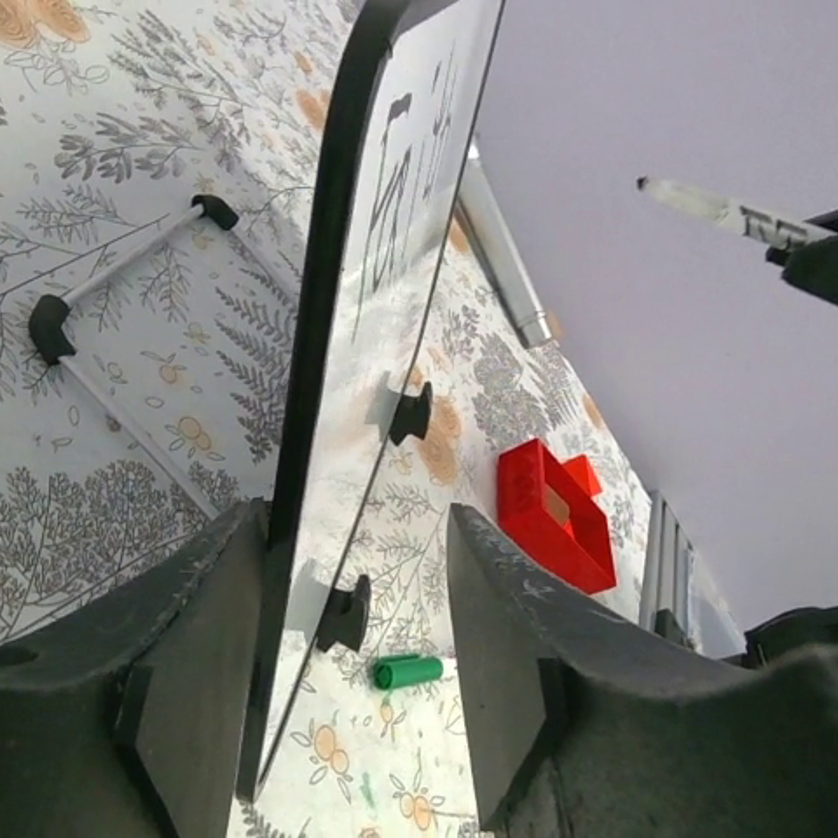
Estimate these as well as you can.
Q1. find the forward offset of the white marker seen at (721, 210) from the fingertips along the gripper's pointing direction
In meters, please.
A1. 0.132 meters

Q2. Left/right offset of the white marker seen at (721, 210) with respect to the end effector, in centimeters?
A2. right 12.1 centimeters

